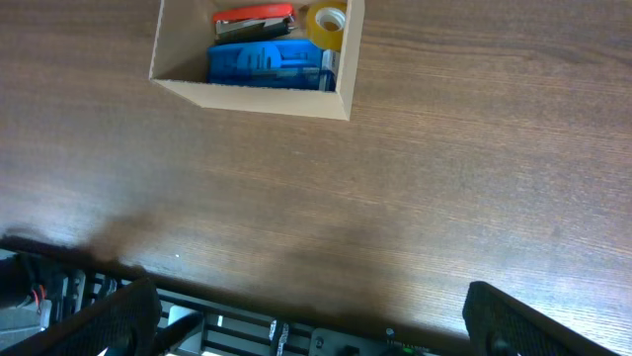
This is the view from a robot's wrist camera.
Tool tip moves 0.55 m along its heading. Still short of the box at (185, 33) afterwards?
no

The box is on the left or the right of the end effector? Tell me briefly.
From what I can see, left.

Give the vertical distance between the gripper's pointing direction and the box in the hand-mounted camera view. Tell me briefly.
Shift 0.070 m up to line up.

